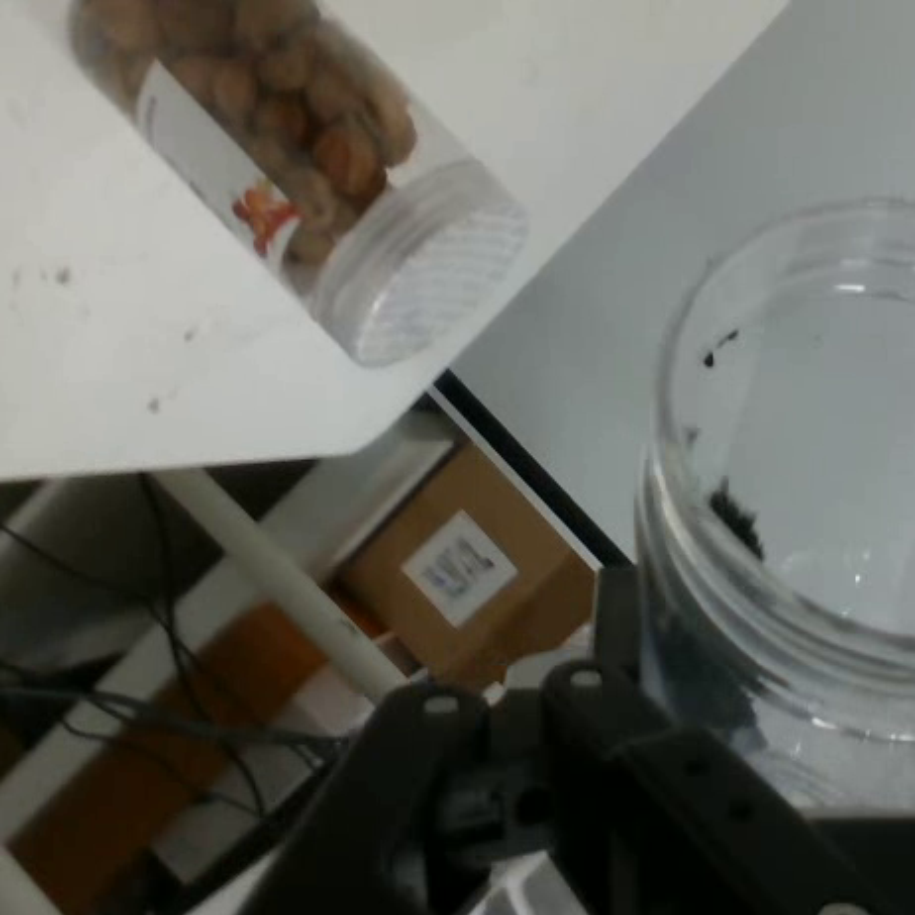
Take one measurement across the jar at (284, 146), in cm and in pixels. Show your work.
True size: about 6.0 cm
Endpoints: (216, 211), (375, 60)
Size in pixels = sqrt((375 - 216)^2 + (211 - 60)^2) = 219 px
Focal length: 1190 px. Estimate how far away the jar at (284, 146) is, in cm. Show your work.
Depth = focal length * true size / size in pixels = 1190 * 6.0 / 219 = 32.6 cm
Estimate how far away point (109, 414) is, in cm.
51.8
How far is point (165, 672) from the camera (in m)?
1.24
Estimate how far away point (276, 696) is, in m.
1.22
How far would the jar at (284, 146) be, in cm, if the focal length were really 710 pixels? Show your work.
Depth = focal length * true size / size in pixels = 710 * 6.0 / 219 = 19.5 cm
